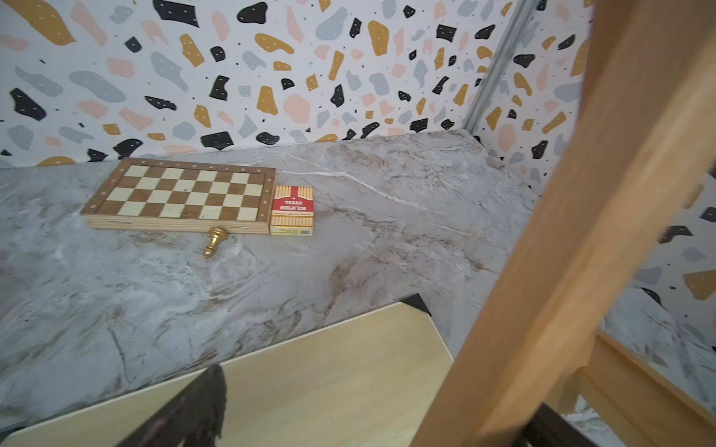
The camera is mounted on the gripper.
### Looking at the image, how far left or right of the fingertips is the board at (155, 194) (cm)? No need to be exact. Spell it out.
left twenty-eight centimetres

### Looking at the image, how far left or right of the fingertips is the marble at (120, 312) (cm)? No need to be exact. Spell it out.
left twenty-seven centimetres

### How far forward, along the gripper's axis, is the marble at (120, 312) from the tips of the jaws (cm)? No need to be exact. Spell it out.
sixteen centimetres

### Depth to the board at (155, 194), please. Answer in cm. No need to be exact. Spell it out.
thirty-six centimetres

